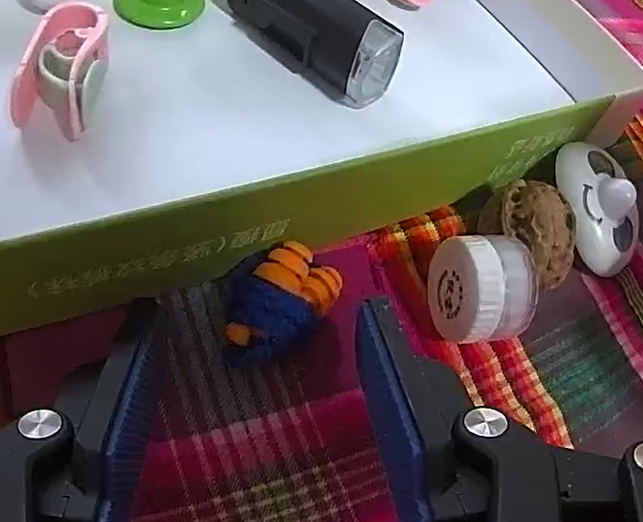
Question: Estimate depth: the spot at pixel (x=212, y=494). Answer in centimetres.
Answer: 11.5 centimetres

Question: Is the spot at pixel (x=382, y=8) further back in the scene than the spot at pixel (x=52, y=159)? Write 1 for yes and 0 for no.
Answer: 1

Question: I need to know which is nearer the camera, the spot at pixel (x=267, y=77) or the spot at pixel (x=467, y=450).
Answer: the spot at pixel (x=467, y=450)

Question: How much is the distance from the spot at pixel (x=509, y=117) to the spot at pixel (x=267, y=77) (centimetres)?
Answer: 9.2 centimetres

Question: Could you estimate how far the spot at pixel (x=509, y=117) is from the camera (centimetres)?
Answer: 20.5 centimetres

